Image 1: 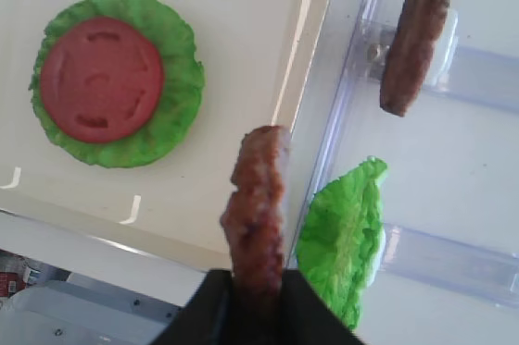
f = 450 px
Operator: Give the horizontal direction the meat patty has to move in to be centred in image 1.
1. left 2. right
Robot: 1. left
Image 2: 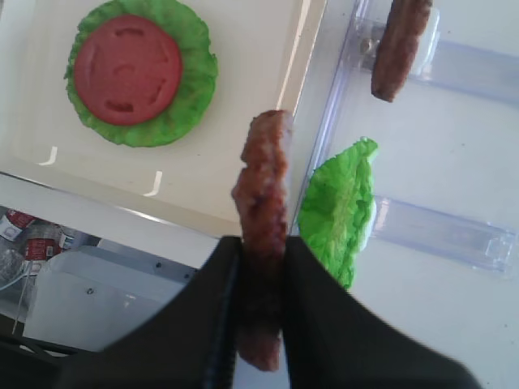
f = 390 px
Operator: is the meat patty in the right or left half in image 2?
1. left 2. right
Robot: 2. right
